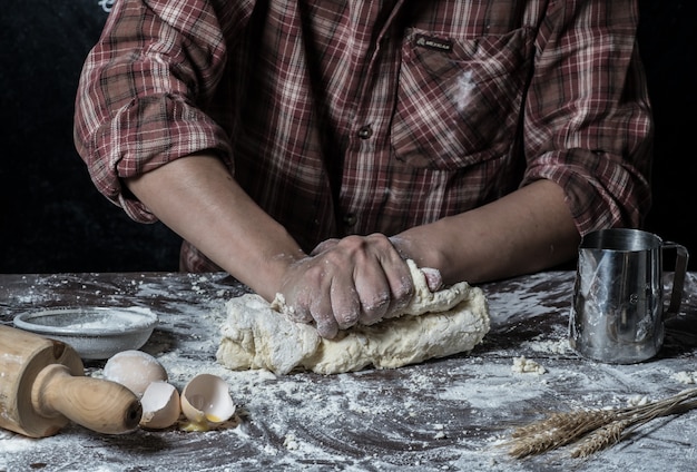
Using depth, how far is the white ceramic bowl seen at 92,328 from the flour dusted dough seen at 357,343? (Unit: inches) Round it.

9 inches.

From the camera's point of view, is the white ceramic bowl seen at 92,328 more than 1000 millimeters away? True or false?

True.

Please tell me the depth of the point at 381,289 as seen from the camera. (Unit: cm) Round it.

135 centimeters.

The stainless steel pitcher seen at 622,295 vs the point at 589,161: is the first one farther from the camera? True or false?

False.

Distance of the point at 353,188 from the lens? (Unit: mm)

1744 millimeters.

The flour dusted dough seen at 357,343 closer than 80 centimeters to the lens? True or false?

False.

